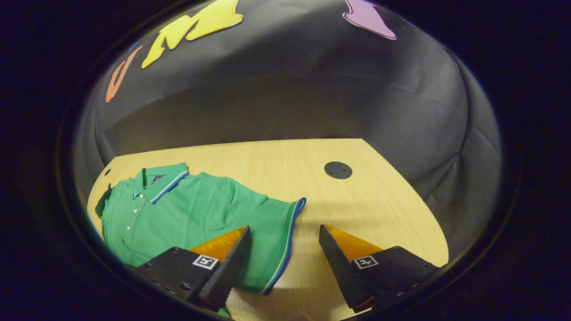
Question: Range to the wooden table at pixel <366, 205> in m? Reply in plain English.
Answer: It's 0.181 meters away.

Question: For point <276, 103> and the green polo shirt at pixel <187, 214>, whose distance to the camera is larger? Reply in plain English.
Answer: Point <276, 103> is the farther one.

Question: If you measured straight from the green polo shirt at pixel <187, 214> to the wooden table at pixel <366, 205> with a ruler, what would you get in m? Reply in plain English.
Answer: Straight line: 0.261 meters.

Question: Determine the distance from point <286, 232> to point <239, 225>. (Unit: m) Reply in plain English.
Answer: Best guess: 0.060 meters.

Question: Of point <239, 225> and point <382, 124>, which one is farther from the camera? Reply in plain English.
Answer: Looks like point <382, 124>.

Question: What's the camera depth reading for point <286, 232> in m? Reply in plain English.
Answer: Point <286, 232> sits about 0.148 meters away.

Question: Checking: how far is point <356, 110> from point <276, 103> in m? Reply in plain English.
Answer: About 0.197 meters.

